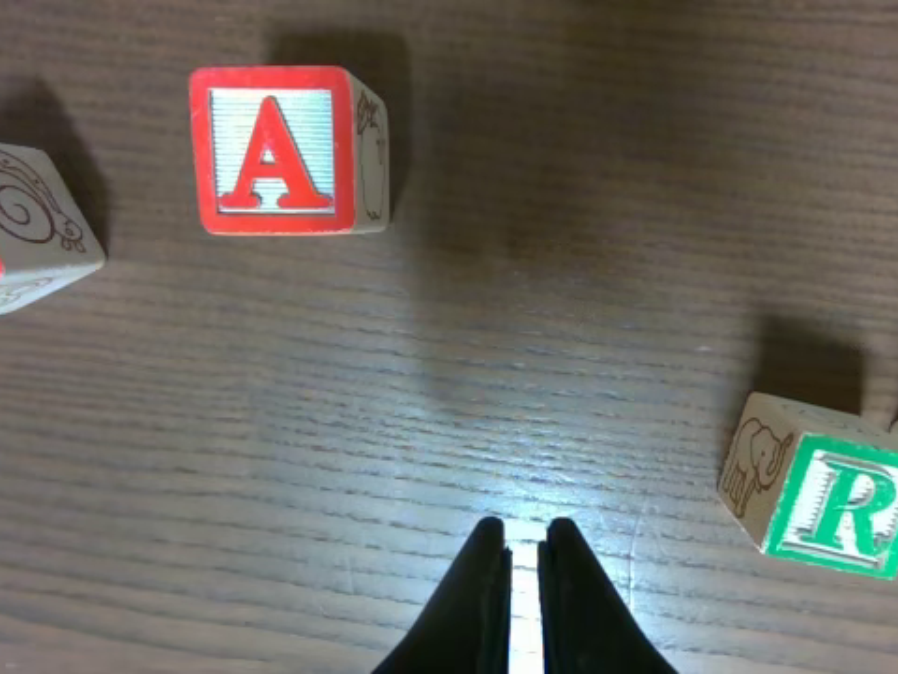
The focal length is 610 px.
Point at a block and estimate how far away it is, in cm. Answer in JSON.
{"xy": [287, 120], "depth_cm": 11.1}
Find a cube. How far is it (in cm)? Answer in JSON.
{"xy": [824, 483], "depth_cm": 12.3}
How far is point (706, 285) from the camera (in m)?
0.146
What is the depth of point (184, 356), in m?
0.150
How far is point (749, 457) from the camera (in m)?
0.142
